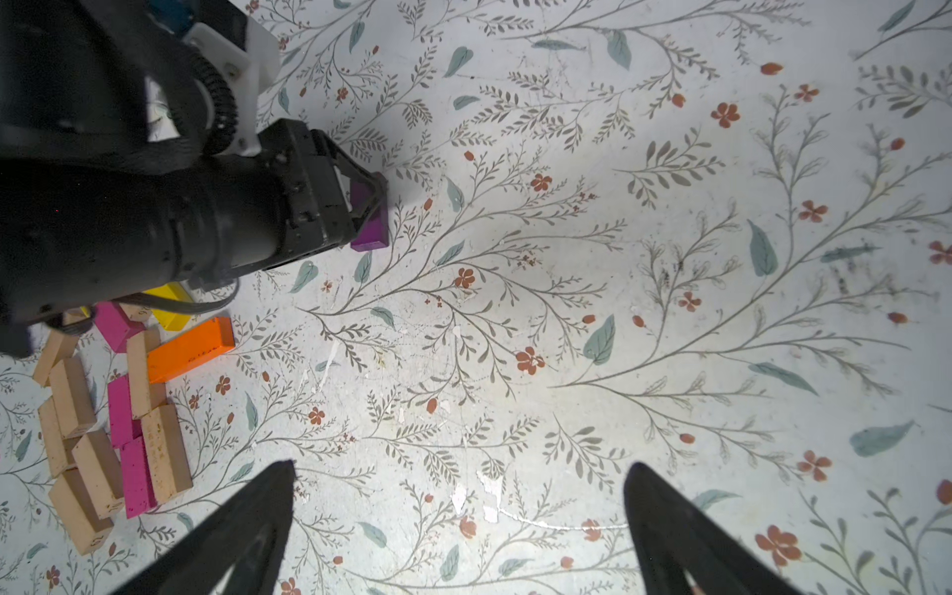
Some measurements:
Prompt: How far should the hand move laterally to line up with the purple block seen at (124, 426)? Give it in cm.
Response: left by 32.0

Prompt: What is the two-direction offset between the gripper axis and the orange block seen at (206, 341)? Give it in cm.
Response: left by 23.4 and down by 8.6

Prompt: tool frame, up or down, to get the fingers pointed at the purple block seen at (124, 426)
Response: down

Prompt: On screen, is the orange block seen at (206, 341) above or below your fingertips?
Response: above

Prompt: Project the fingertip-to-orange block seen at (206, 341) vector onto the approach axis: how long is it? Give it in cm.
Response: 18.9

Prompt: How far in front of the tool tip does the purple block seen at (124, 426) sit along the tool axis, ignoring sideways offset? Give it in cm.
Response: 16.4

